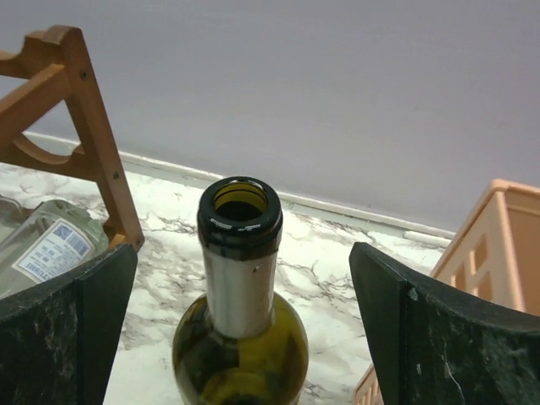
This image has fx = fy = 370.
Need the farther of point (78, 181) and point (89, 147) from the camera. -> point (78, 181)
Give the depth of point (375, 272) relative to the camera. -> 12.1 centimetres
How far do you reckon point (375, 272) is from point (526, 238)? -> 10.1 centimetres
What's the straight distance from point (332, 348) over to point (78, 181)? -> 42.9 centimetres
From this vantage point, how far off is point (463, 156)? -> 43.8 centimetres
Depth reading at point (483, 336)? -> 6.5 centimetres
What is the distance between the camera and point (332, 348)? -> 38.3 centimetres
